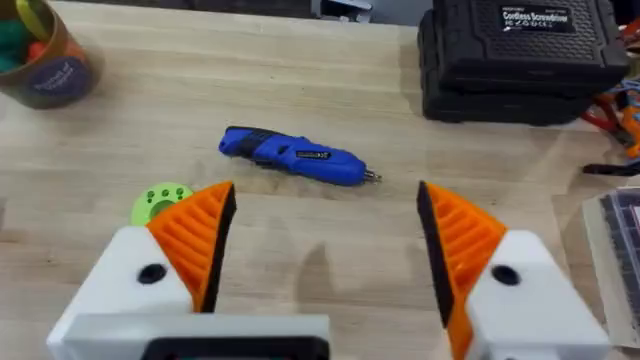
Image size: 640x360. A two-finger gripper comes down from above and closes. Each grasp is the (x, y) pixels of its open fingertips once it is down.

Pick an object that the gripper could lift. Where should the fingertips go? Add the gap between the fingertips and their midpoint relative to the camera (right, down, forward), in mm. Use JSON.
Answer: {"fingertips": [[286, 179], [301, 133]], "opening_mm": 73, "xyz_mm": [-43, -26, 516]}

